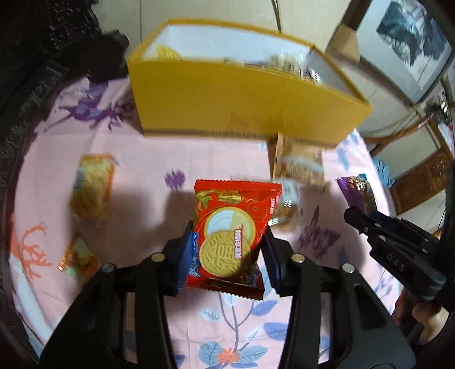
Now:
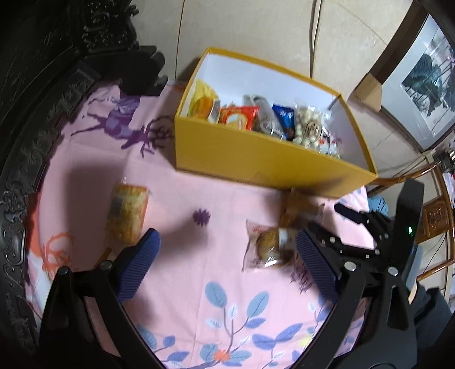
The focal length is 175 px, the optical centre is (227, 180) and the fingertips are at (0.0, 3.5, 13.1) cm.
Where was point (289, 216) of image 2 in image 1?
[281, 165]
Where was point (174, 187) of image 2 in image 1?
[143, 153]
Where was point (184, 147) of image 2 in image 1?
[145, 100]
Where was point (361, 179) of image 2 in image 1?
[354, 116]
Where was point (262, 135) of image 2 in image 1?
[231, 65]
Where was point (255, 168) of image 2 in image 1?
[229, 111]
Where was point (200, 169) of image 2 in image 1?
[168, 125]
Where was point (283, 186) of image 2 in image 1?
[267, 133]
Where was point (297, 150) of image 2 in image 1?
[275, 78]
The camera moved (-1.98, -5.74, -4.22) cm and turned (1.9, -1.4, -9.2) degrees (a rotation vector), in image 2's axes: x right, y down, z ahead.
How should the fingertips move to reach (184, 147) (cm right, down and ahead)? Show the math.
Same point in image 1: (145, 100)
Lens distortion: too large to triangulate
Depth by eye ≈ 20.9 cm
Right of the camera ≈ -5.3 cm
Down from the camera ≈ -4.1 cm
From the fingertips = (right, down, depth) - fingertips = (-5.3, -4.1, 20.9) - (0.0, 3.5, 13.1) = (-5.3, -7.6, 7.8) cm
Between the fingers? no
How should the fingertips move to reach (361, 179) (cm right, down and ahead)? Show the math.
Same point in image 1: (354, 116)
Lens distortion: too large to triangulate
Depth by eye ≈ 23.0 cm
Right of the camera ≈ 22.4 cm
Down from the camera ≈ -0.2 cm
From the fingertips = (right, down, depth) - fingertips = (22.4, -0.2, 23.0) - (0.0, 3.5, 13.1) = (22.4, -3.7, 9.9) cm
Between the fingers? no
